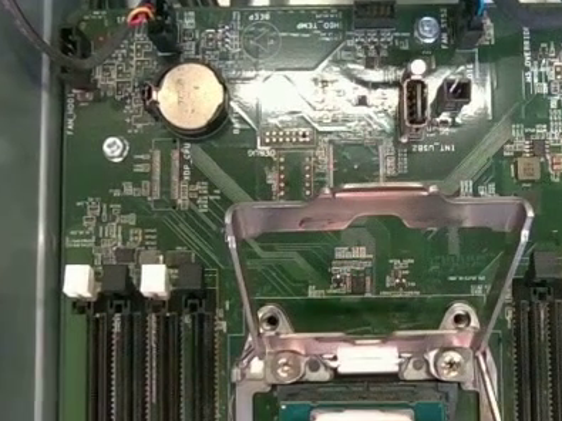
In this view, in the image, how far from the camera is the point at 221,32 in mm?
178

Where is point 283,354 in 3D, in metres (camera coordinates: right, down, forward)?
(0.001, 0.041, 0.160)

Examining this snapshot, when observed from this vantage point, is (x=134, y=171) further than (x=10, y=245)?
Yes

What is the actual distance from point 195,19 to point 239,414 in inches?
4.69

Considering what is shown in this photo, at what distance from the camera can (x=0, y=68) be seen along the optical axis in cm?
15.2

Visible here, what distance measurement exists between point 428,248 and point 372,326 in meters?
0.029

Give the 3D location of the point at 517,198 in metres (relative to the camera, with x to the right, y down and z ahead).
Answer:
(0.070, -0.004, 0.162)

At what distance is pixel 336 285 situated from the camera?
164mm

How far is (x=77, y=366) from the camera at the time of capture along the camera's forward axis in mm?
165

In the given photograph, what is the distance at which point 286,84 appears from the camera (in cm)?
17.4

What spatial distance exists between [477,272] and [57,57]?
0.432 ft

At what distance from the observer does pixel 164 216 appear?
0.171 metres

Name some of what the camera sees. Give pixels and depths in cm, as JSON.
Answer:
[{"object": "green board", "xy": [345, 84], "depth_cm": 17.2}]

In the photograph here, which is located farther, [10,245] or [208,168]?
[208,168]

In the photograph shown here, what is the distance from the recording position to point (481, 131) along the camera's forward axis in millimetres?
167

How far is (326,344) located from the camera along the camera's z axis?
159mm

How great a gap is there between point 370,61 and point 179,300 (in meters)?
0.091
